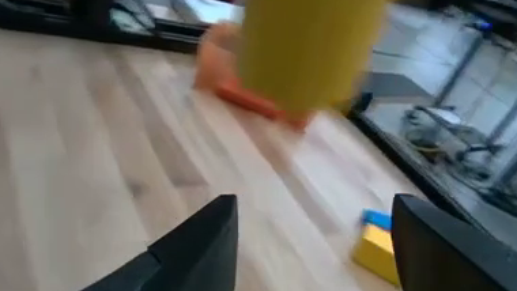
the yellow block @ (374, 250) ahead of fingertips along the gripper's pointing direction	26.6 centimetres
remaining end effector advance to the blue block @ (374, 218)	33.3 centimetres
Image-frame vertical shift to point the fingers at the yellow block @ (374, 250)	down
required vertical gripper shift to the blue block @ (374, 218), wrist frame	down 19.7 centimetres
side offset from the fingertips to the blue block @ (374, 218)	right 10.4 centimetres
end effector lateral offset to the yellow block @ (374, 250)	right 8.9 centimetres
